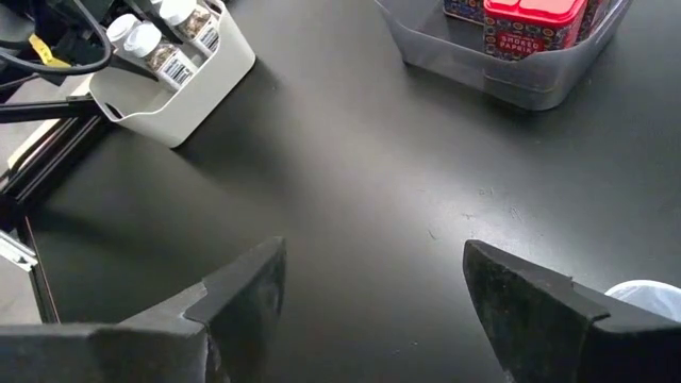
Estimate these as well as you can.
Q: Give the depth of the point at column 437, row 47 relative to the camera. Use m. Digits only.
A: 0.318
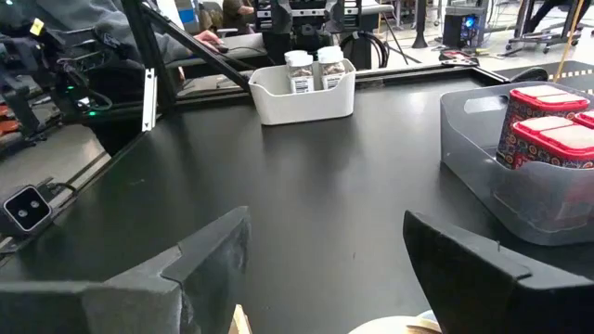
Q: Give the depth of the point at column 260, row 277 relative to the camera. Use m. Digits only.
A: 0.262
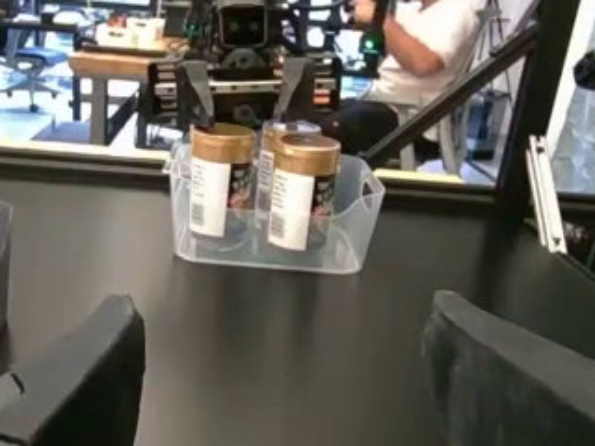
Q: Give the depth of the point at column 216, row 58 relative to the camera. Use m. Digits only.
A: 0.508
